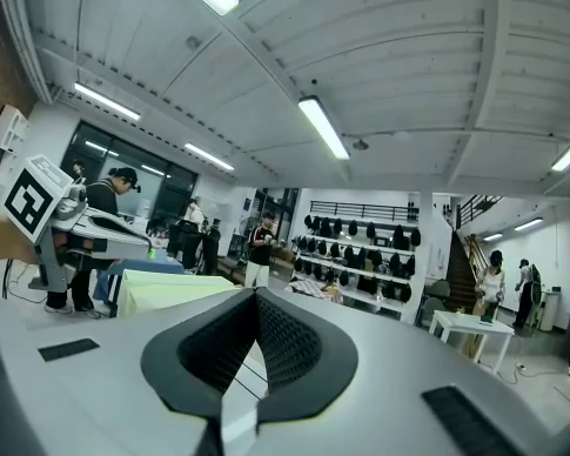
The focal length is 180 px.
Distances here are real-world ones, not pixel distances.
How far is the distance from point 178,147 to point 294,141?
10.537ft

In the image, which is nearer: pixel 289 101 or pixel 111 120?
pixel 289 101

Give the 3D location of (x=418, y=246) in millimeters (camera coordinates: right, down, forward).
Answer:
(1988, 319, 2401)

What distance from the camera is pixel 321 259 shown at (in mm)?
3188

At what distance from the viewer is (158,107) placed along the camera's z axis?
6.374ft

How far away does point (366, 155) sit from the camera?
2780mm

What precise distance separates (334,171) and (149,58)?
3.737m

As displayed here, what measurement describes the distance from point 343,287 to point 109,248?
319.1 cm

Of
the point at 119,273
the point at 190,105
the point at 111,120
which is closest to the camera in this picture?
the point at 119,273

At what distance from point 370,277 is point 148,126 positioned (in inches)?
209.07

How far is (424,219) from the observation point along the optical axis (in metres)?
2.847

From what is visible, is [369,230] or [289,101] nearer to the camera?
[289,101]

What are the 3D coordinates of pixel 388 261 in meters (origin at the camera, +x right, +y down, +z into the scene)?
(1.615, 0.549, 2.660)

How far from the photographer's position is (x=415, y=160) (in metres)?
2.507

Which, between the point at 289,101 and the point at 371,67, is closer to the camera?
the point at 371,67

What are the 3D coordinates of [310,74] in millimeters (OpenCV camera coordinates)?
(315, -1533, 1417)

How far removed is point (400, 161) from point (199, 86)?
10.897ft

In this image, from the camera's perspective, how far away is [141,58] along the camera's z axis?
111.9cm

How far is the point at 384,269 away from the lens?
2.671 metres

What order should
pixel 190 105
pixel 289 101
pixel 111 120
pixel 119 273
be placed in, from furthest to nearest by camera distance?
pixel 111 120
pixel 190 105
pixel 289 101
pixel 119 273

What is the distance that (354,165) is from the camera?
320.5 cm

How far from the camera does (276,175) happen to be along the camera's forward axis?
185.50 inches

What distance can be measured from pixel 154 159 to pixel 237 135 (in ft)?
9.292
